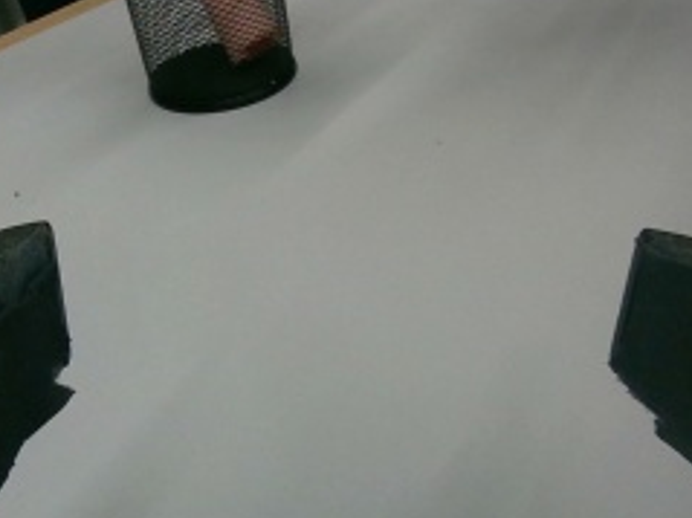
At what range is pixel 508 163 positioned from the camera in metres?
0.264

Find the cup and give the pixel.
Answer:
[209, 21]

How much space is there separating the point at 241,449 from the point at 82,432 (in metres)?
0.048

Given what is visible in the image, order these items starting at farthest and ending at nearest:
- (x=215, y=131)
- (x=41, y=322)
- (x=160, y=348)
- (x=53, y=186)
(x=215, y=131) > (x=53, y=186) > (x=160, y=348) > (x=41, y=322)

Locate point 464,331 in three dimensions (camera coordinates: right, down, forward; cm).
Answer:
(3.5, 2.2, 19.3)

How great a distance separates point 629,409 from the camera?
0.546 ft

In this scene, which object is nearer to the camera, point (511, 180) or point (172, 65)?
point (511, 180)

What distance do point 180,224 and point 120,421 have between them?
96 millimetres

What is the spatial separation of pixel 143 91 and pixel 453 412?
277mm

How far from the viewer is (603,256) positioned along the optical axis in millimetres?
215

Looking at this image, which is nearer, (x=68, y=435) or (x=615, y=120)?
(x=68, y=435)

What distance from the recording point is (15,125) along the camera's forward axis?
0.339 meters

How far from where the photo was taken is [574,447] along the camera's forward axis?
0.159 metres

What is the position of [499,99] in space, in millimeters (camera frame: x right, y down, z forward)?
(72, -76, 309)

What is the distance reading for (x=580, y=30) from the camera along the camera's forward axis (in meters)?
0.367

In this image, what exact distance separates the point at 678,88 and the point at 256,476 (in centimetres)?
26.4

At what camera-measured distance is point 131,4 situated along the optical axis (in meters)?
0.309

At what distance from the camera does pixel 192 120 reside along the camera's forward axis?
0.323 m
